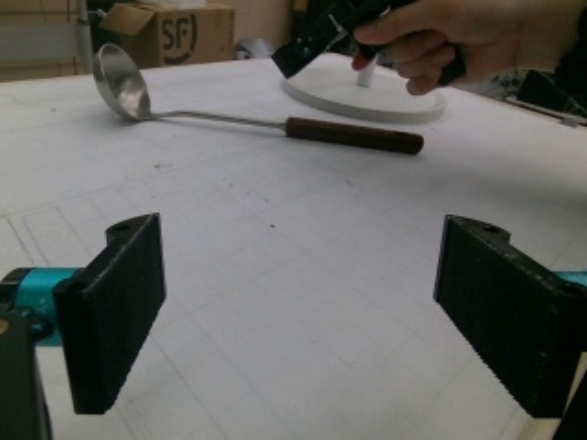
more remote of pixel (167, 345) and pixel (510, 59) = pixel (510, 59)
more remote of pixel (189, 120) and pixel (35, 33) = pixel (35, 33)
more remote of pixel (182, 413) and pixel (217, 180) = pixel (217, 180)
measured depth of pixel (171, 301) (cm) = 18.6
